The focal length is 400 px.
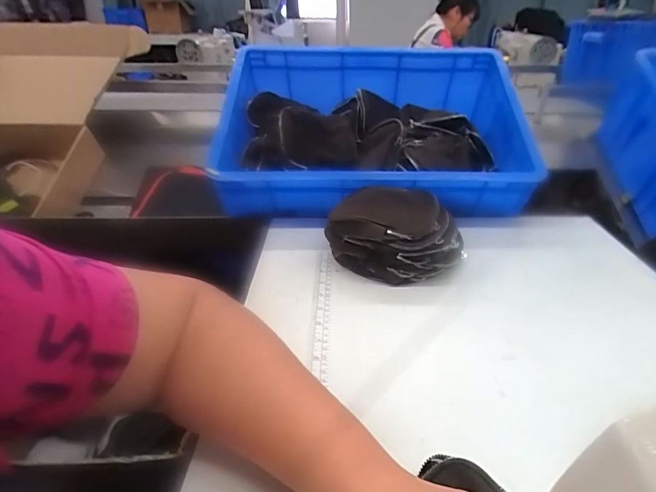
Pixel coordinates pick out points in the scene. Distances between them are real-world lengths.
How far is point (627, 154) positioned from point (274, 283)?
80.0 centimetres

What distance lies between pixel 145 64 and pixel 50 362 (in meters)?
1.416

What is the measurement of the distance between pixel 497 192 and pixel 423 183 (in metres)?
0.128

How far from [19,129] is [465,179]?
88.7 centimetres

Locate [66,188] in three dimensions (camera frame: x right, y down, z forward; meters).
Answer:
(-0.532, -0.119, 0.876)

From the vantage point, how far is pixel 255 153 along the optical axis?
2.430ft

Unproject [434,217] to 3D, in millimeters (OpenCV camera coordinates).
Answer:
(141, -37, 510)

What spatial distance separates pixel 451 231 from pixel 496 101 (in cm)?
43.2

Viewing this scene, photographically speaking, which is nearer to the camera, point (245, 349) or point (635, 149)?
point (245, 349)

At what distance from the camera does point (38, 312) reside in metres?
0.238

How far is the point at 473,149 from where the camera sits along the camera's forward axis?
0.731 meters

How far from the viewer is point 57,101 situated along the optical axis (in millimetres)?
1108

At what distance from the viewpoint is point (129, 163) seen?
3.453 feet

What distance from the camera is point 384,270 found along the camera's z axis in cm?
48.6

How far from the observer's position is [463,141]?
697mm

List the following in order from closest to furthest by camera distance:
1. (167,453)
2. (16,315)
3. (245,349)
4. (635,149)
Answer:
(16,315) → (245,349) → (167,453) → (635,149)

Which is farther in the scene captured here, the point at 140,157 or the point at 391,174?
the point at 140,157

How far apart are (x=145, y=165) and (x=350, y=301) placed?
799 mm

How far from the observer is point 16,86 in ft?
3.617

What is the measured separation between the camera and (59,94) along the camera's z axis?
109.7 centimetres

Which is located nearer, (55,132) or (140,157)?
(55,132)

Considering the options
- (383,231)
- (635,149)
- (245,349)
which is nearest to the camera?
(245,349)

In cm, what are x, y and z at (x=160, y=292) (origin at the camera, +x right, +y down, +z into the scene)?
(-12.4, 3.5, 31.4)
